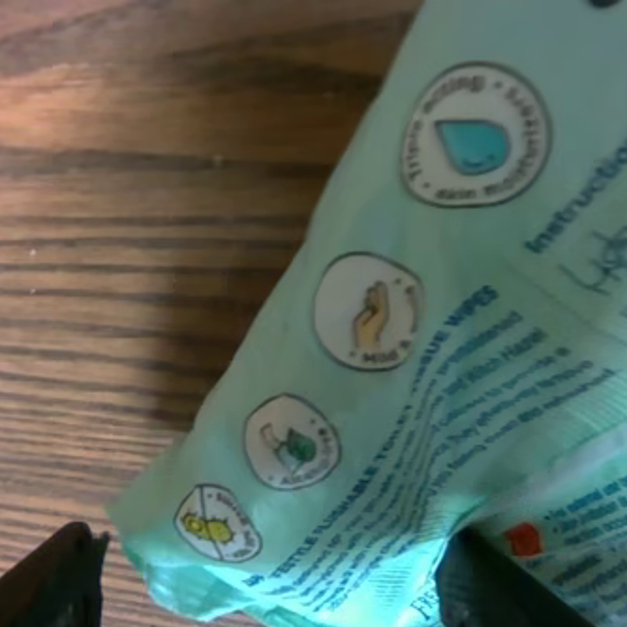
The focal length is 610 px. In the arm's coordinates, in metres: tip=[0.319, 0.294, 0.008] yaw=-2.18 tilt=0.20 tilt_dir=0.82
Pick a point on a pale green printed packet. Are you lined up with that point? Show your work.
Pale green printed packet: pixel (575, 338)
Spot straight below the gripper: (286, 558)
Error right in the picture ≈ 0.034 m
Error up in the picture ≈ 0.042 m
Picture right, in the arm's axes = (cos(yaw), sin(yaw)) = (cos(-2.18), sin(-2.18)) = (-0.572, -0.820)
Picture up, in the arm's axes = (-sin(yaw), cos(yaw)) = (0.820, -0.572)
Move = error right × picture right + error up × picture up = 0.034 × (-0.572, -0.820) + 0.042 × (0.820, -0.572) = (0.015, -0.052) m
New position = tip + move = (0.319, 0.294) + (0.015, -0.052) = (0.334, 0.242) m
Length of the move = √(0.015² + (-0.052)²) = 0.054 m
Lined up (within 0.02 m)? 0.054 ≥ 0.02, so no
